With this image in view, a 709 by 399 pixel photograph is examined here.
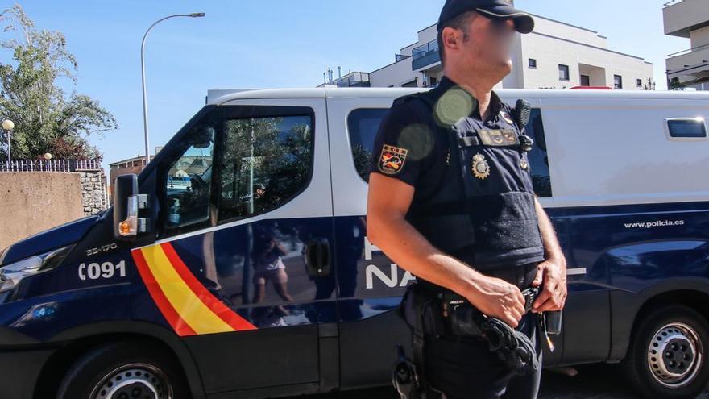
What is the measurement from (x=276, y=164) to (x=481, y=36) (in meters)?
1.78

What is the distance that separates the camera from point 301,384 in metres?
2.94

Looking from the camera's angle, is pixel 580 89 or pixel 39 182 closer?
pixel 580 89

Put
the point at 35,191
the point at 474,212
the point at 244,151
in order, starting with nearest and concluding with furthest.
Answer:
the point at 474,212
the point at 244,151
the point at 35,191

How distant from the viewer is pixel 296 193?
2990mm

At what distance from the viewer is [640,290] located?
134 inches

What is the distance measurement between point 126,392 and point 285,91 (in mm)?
2037

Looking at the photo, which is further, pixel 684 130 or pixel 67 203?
pixel 67 203

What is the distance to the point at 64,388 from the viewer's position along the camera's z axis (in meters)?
2.65

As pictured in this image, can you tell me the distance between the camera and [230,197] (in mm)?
2932

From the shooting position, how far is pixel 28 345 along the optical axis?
2.65m

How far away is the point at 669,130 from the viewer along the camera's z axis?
11.7 feet

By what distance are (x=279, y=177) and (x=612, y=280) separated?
2.42 meters

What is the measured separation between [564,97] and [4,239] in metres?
12.0

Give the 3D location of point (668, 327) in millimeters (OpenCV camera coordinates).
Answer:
(2342, 956, 3568)

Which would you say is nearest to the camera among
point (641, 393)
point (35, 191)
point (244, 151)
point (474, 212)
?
point (474, 212)

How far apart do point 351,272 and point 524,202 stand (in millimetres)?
1571

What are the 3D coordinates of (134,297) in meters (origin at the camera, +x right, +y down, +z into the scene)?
(-1.27, 0.57, 2.76)

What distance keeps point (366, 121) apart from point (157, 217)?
141 centimetres

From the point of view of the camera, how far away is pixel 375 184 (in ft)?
4.91

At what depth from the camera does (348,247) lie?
9.78ft

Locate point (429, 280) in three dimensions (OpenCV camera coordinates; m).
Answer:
(0.23, 0.25, 1.46)

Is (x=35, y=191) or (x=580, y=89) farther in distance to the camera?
(x=35, y=191)
